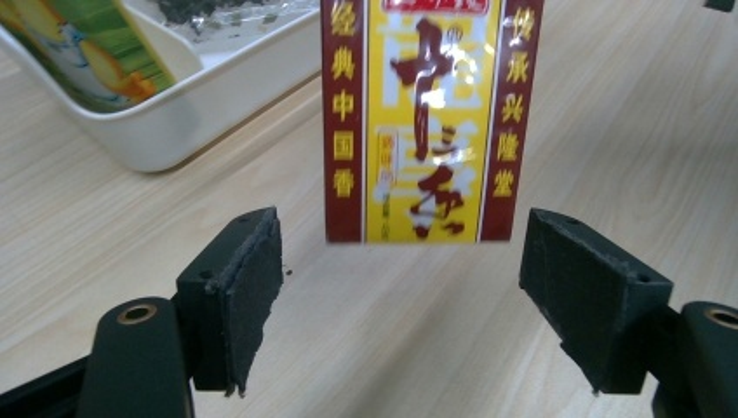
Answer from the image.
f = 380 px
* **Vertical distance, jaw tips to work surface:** 71 millimeters
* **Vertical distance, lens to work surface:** 167 millimeters
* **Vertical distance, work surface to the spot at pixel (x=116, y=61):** 67 millimeters
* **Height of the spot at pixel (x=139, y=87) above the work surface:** 55 millimeters
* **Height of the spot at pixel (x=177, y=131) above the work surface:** 28 millimeters
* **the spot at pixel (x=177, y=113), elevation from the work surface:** 37 millimeters
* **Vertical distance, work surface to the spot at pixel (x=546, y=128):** 0 millimeters
